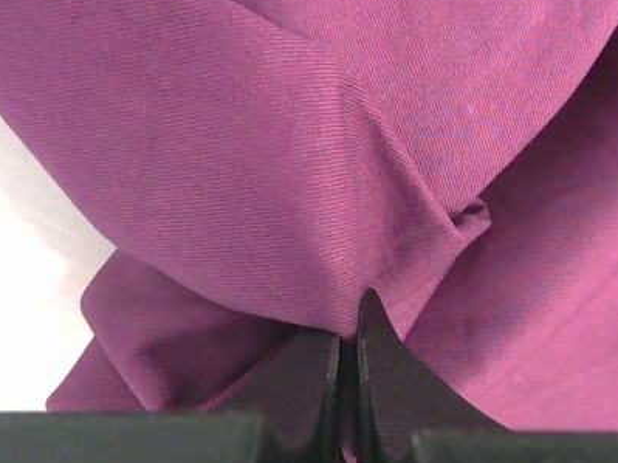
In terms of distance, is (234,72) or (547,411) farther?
(547,411)

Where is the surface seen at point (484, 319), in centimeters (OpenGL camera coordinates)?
(4.7, -2.4, -15.9)

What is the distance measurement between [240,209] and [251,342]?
0.099ft

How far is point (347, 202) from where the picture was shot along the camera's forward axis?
0.386 feet

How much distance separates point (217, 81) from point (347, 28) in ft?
0.09

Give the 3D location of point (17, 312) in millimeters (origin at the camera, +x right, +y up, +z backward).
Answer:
(-79, -22, -170)

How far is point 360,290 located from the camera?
0.12 meters

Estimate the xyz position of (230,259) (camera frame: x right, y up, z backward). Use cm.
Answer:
(-1.5, -0.5, -11.9)

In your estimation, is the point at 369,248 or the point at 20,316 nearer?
the point at 369,248

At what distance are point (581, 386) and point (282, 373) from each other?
0.15 metres

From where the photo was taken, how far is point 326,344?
0.11 m

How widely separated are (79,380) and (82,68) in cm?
7.0

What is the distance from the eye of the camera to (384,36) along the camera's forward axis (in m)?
0.12

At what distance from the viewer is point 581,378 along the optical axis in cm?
19.9

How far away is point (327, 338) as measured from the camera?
0.371 ft

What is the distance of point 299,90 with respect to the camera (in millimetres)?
114

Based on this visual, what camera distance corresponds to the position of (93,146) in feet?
0.40

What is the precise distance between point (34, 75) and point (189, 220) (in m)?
0.04

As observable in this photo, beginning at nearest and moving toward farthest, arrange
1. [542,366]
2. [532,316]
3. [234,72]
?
1. [234,72]
2. [532,316]
3. [542,366]

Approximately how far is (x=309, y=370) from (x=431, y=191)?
5.2 cm

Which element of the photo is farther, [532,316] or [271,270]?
[532,316]

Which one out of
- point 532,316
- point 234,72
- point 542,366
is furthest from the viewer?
point 542,366

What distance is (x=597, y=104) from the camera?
17.8cm
